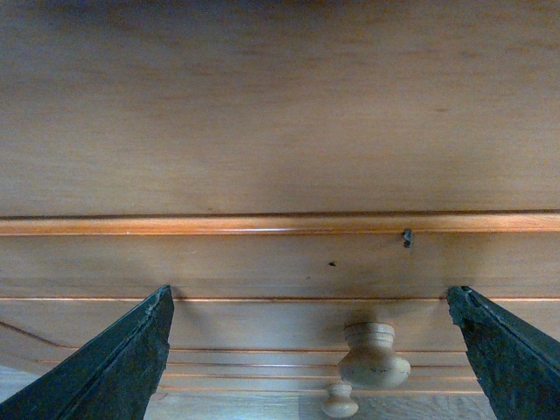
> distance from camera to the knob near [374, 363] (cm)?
11.2
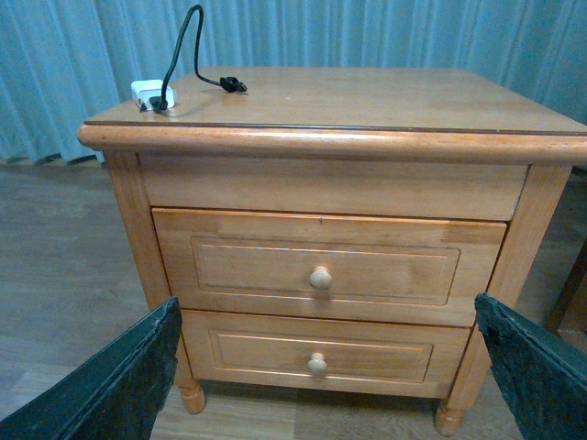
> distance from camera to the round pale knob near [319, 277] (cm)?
40.0
